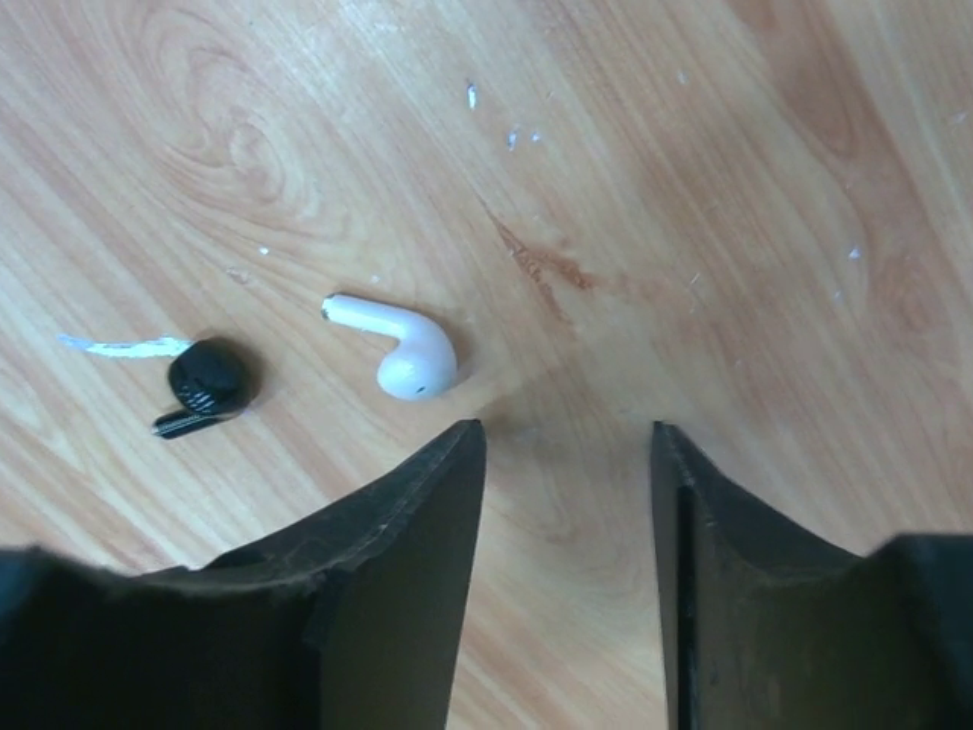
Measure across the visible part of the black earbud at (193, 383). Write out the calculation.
True span ≈ 1.7 cm
Opposite edges: (183, 353), (209, 424)
Apparent span = √((209 − 183)² + (424 − 353)²) = 76 px
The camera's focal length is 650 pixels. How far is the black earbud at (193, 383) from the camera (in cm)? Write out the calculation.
Distance from the camera = focal length × true span ÷ apparent span = 650 × 1.7 ÷ 76 = 14.5 cm
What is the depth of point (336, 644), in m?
0.070
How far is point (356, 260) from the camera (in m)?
0.140
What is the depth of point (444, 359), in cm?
14.4
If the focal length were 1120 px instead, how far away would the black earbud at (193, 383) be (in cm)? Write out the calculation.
Distance from the camera = focal length × true span ÷ apparent span = 1120 × 1.7 ÷ 76 = 25.1 cm
